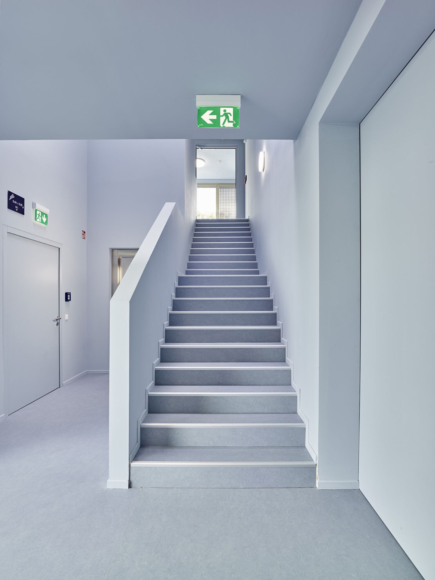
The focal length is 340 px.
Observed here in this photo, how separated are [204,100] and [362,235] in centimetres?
140

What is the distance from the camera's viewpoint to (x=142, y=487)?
2.33m

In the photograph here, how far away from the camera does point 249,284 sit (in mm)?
4688

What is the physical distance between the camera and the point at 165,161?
5.83 meters

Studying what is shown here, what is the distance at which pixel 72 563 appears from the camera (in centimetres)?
168

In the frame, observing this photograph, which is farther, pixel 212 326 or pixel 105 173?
pixel 105 173

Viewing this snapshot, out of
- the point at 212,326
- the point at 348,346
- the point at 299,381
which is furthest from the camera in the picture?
the point at 212,326

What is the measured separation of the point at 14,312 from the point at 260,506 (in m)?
3.28

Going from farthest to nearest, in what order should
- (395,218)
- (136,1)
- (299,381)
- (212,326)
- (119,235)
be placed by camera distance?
(119,235), (212,326), (299,381), (395,218), (136,1)

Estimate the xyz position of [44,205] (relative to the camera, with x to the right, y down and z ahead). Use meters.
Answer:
(-2.27, -1.11, 4.43)

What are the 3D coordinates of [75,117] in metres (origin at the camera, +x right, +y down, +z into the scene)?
(-1.07, -1.30, 2.56)

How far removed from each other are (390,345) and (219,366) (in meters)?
1.67

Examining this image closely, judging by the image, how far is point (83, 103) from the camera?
2.37 metres

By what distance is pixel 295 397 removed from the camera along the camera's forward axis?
288 cm

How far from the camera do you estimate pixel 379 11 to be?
1.38m

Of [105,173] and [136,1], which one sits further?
[105,173]

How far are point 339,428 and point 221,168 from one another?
31.0 feet

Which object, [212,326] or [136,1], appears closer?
[136,1]

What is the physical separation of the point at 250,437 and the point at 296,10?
266 cm

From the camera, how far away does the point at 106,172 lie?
5.73m

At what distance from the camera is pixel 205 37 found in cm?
178

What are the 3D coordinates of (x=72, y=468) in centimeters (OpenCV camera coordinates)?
(-110, 135, 257)

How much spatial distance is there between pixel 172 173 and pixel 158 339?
352 centimetres
